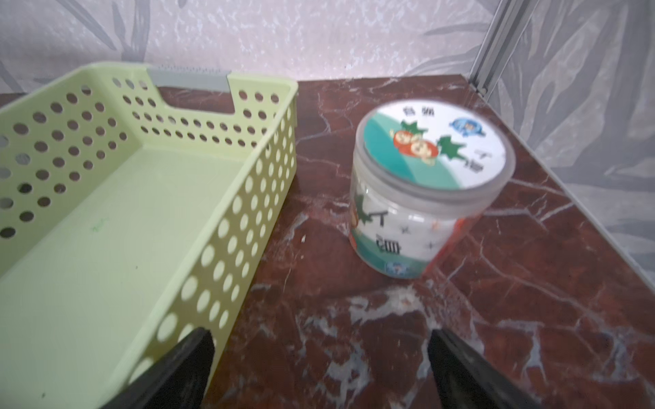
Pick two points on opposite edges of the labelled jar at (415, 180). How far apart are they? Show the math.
Actual size ≈ 8.0 cm
Edge pixels: (358, 127), (465, 227)
Size in the image = sqrt((465 - 358)^2 + (227 - 127)^2) = 146 px
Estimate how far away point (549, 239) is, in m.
0.19
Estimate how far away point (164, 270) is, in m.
0.18
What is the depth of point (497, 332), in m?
0.15
